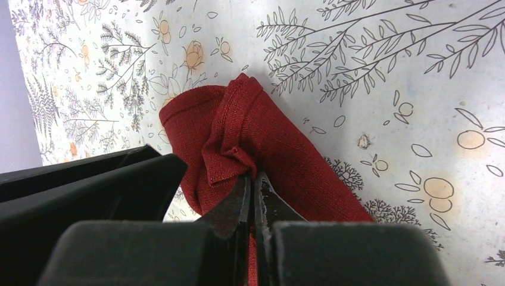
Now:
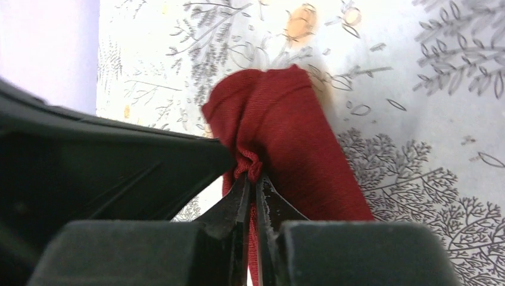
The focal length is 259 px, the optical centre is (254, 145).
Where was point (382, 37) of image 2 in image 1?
[245, 60]
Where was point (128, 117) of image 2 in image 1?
[76, 154]
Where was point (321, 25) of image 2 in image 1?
[207, 56]
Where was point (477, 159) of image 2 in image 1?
[313, 131]
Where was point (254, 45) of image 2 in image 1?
[166, 75]
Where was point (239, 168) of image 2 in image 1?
moved
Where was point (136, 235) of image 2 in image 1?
on the gripper
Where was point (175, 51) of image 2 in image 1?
[105, 88]
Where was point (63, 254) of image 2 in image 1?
on the gripper
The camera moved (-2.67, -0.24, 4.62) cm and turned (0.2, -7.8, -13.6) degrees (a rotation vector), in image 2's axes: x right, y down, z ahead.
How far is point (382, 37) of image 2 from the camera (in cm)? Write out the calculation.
In image 1: (245, 60)
Lens distortion: small
Corrected for the turn = (245, 60) rotated by (-0.2, 7.8, 13.6) degrees = (300, 65)
Shift in x = 300 - 382 = -82 px
Pixels from centre = 300 - 254 = 46 px
Depth = (focal length * move right - pixels from centre * move ahead) / shift = (259 * (-2.67) - 46 * 4.62) / (-82) = (-691.53 - 212.52) / (-82) = -904.05 / (-82) = 11.0 cm
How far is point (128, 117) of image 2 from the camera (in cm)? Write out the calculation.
In image 1: (76, 154)
Lens distortion: small
Corrected for the turn = (76, 154) rotated by (-0.2, 7.8, 13.6) degrees = (126, 119)
Shift in x = 126 - 128 = -2 px, too small to triangulate
Depth by eye: about 33.0 cm
